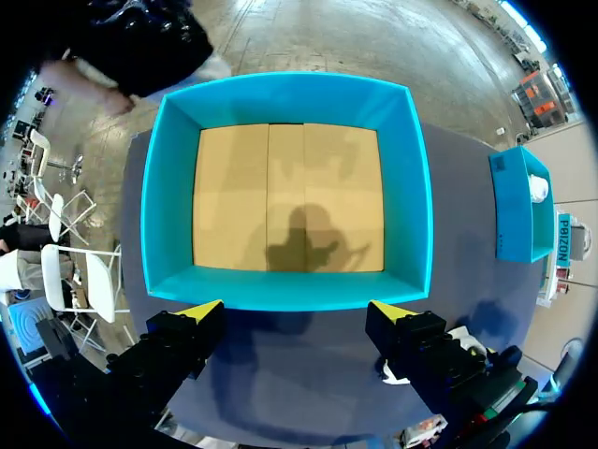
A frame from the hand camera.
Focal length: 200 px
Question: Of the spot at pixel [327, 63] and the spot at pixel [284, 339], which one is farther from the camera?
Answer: spot at pixel [327, 63]

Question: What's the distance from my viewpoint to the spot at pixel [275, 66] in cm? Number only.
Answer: 113.6

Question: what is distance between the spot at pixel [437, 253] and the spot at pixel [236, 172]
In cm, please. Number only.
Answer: 43.9

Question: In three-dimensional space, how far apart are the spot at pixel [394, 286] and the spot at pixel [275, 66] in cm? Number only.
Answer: 158.8

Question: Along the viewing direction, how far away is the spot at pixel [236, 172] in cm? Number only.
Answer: 33.8

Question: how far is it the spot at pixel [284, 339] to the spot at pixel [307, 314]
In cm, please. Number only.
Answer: 7.0

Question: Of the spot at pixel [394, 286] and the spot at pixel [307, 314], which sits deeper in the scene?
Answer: spot at pixel [307, 314]

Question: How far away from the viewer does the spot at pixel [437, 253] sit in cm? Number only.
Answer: 34.8

